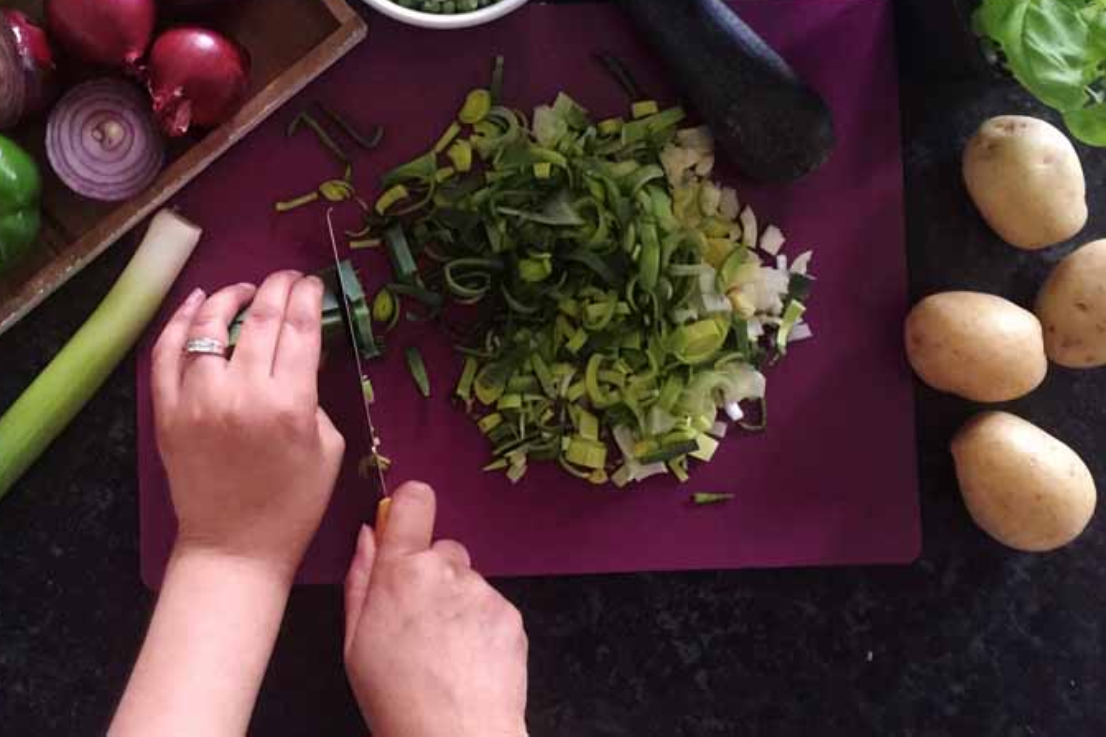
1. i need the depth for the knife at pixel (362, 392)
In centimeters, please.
83.4
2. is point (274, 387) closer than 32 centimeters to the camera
No
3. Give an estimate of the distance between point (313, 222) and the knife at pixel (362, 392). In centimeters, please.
8.7
